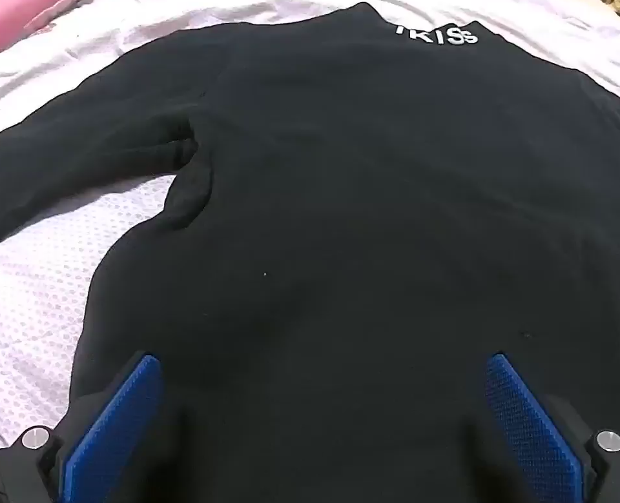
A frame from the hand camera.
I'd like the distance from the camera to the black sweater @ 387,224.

0.198 m

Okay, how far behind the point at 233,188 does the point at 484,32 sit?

0.143 m

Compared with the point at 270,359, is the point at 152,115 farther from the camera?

yes

